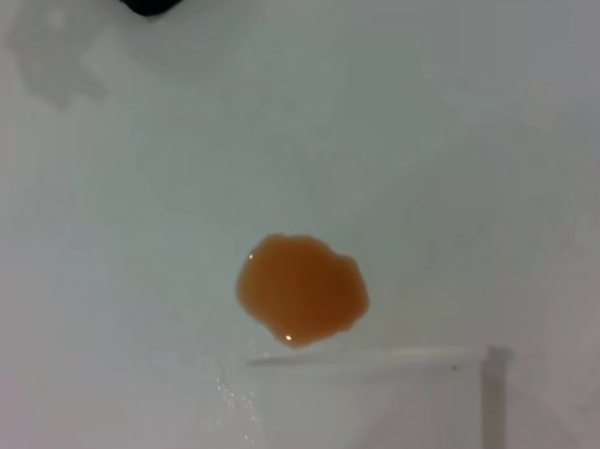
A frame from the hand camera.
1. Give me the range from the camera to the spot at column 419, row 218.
Its depth is about 27cm.
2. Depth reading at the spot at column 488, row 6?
Depth: 28cm.
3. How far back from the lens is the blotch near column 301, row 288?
Estimated at 26cm.
